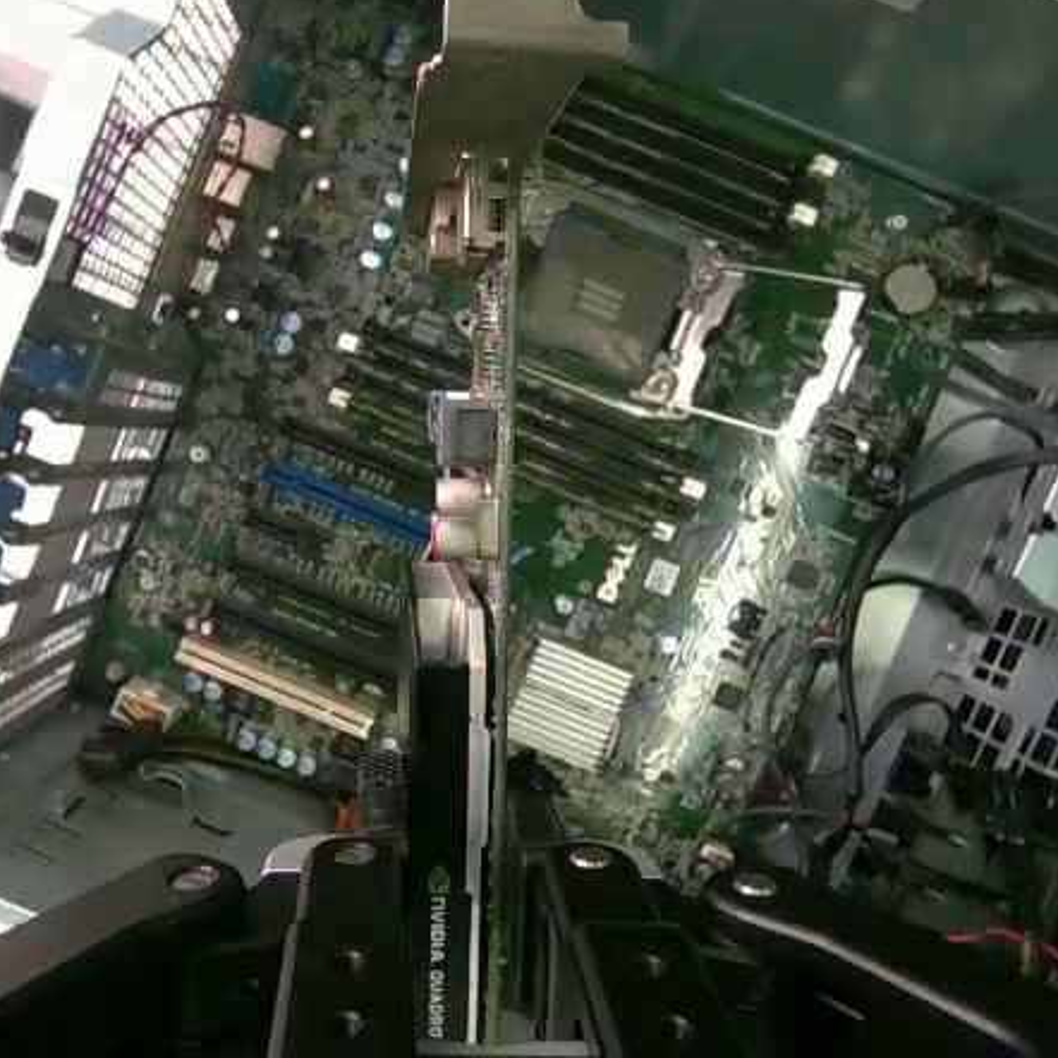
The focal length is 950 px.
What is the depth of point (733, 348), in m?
0.382
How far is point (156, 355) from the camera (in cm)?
35.4
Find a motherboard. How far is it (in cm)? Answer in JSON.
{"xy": [700, 508], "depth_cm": 38.5}
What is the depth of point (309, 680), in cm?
39.7
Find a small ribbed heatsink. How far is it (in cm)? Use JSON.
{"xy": [570, 700], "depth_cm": 38.9}
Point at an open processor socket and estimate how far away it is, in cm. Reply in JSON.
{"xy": [618, 305], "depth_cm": 38.2}
